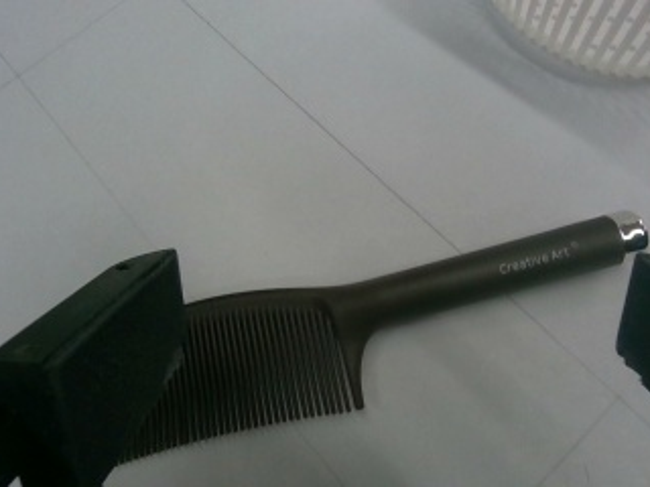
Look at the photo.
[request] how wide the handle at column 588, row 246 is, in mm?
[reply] 16 millimeters
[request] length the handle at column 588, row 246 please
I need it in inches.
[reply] 4.2 inches
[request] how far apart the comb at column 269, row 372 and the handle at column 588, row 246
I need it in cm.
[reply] 12.4 centimeters
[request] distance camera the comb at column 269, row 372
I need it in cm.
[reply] 16.4 centimeters
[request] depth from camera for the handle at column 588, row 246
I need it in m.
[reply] 0.155 meters
